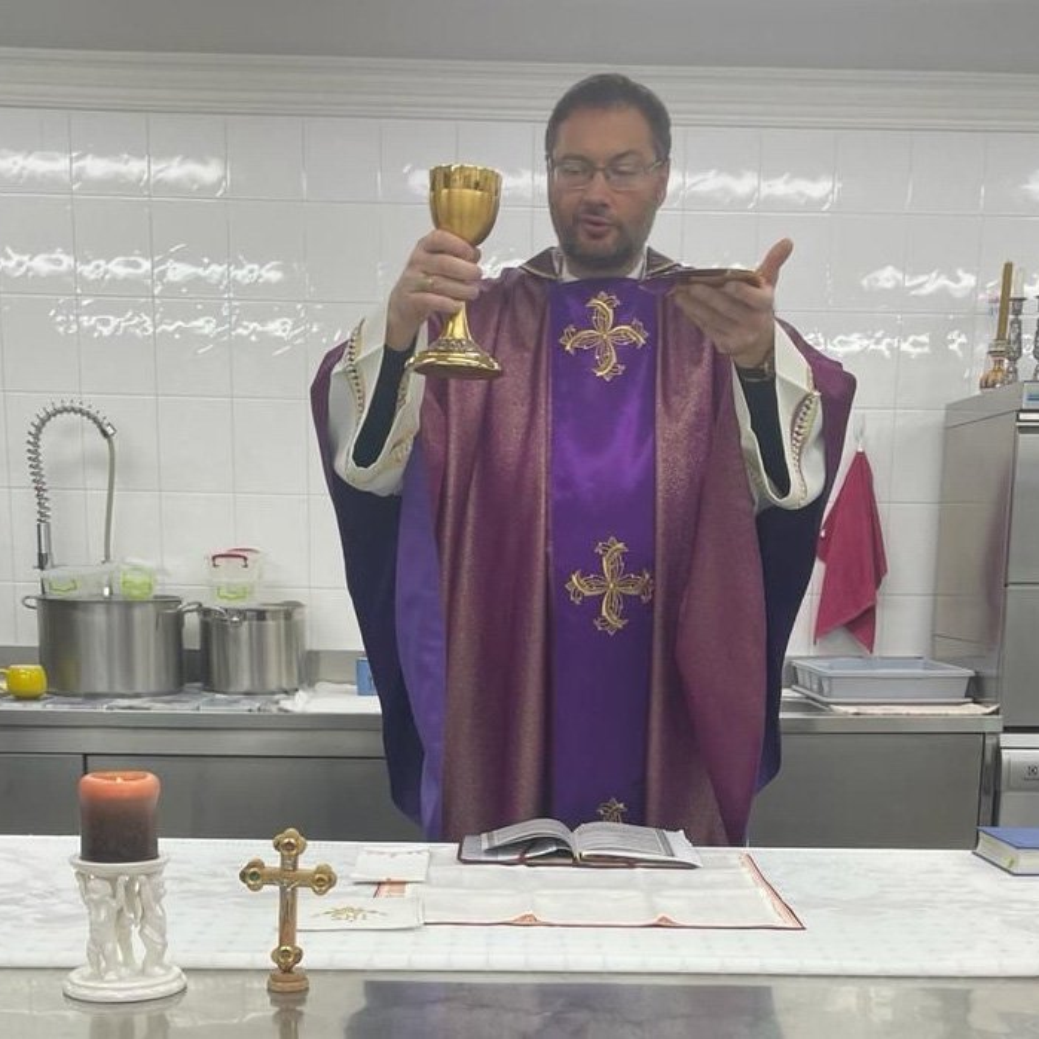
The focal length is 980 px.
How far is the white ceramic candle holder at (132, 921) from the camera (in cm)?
78.6
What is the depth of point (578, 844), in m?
1.110
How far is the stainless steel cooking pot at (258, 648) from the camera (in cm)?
244.5
